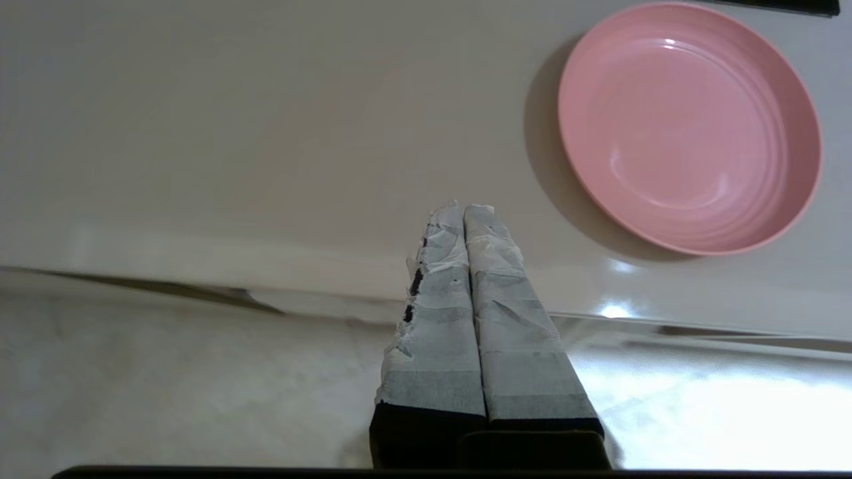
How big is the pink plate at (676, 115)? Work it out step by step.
True span ≈ 19.7 cm
Endpoints: (591, 30), (788, 227)
Span in the image = sqrt((788 - 591)^2 + (227 - 30)^2) = 279 px
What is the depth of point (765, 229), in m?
0.302
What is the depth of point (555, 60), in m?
0.337
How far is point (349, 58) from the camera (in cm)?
32.0
